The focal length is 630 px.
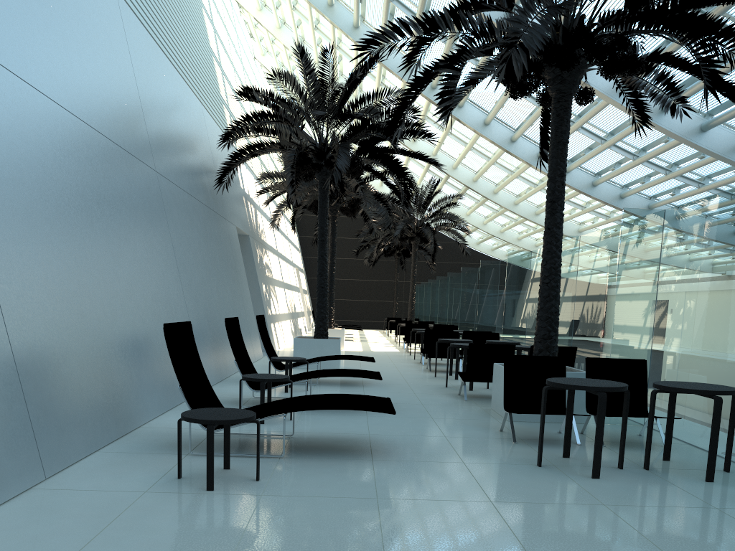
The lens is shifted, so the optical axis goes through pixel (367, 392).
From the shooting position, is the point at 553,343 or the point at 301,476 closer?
the point at 301,476

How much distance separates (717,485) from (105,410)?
5.43 m

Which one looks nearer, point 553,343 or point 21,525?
point 21,525

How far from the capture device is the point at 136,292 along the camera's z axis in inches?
288

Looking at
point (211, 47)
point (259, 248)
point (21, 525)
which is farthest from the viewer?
point (259, 248)

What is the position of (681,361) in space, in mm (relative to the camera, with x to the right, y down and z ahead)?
(3532, -345, 7039)

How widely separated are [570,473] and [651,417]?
915 millimetres

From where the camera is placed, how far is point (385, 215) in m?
18.6

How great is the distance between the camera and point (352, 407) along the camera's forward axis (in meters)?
5.55

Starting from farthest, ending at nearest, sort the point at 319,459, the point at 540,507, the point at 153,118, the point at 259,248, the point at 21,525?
the point at 259,248
the point at 153,118
the point at 319,459
the point at 540,507
the point at 21,525

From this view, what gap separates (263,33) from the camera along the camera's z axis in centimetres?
2712

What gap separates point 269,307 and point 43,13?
1261 centimetres

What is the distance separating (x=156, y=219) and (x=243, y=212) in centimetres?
870

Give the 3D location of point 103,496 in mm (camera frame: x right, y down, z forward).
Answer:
(-1815, 717, 4305)

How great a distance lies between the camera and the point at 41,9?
6.14m

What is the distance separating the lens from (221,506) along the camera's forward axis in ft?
13.7

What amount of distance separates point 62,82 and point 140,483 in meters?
4.39

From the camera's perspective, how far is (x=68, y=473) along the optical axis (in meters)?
4.81

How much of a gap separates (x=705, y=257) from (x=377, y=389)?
5.32 meters

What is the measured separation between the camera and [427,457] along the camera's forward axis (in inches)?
227

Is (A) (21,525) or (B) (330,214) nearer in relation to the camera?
(A) (21,525)

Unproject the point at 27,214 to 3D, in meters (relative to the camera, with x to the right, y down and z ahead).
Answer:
(-2.77, -1.45, 5.10)

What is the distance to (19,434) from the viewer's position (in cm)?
440
